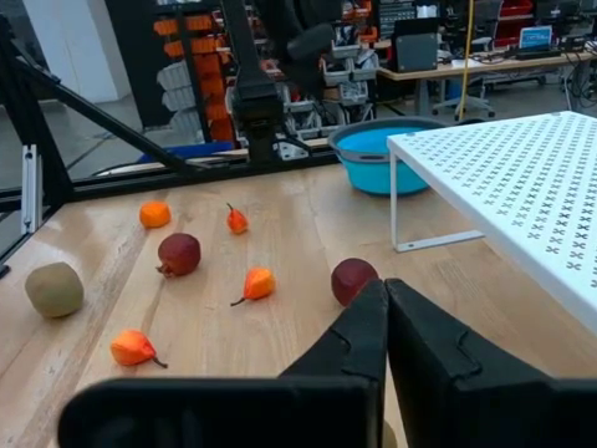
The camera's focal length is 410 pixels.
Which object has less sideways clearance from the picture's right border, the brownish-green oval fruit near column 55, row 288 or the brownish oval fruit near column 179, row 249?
the brownish oval fruit

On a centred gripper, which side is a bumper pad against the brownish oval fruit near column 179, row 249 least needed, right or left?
right

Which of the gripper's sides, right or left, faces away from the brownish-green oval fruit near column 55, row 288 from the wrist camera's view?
right

